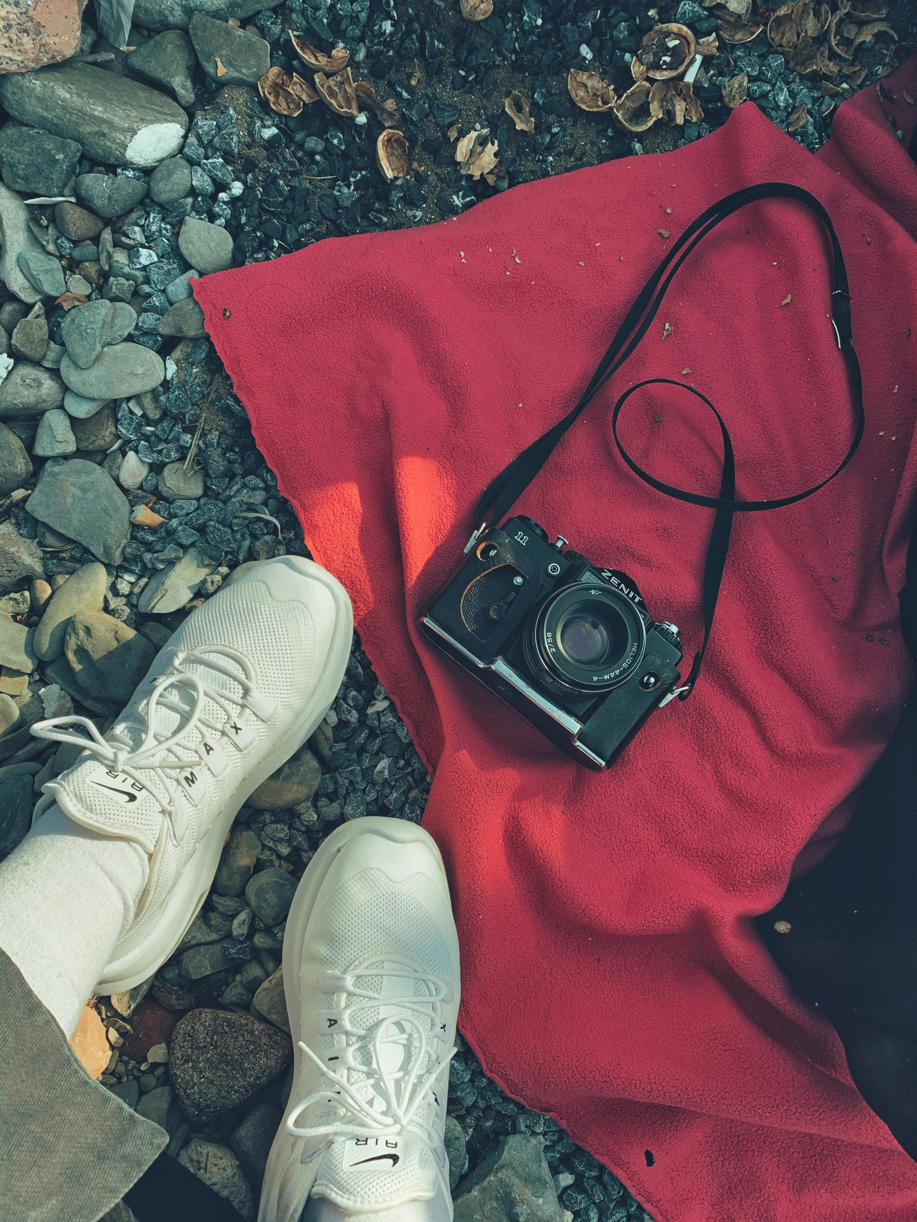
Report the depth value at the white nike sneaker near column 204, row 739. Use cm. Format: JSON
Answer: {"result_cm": 53.9}
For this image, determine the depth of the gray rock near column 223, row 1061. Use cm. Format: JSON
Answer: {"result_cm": 54.5}
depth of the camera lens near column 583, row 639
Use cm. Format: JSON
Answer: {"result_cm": 53.5}
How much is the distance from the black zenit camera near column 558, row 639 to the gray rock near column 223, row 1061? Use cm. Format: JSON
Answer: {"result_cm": 30.5}
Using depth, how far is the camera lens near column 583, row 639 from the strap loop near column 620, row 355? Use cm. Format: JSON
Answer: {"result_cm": 18.7}
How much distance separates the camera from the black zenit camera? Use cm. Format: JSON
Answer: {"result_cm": 51.9}
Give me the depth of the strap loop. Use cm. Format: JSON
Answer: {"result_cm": 59.5}
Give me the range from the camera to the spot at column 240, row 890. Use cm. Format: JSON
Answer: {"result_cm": 57.8}
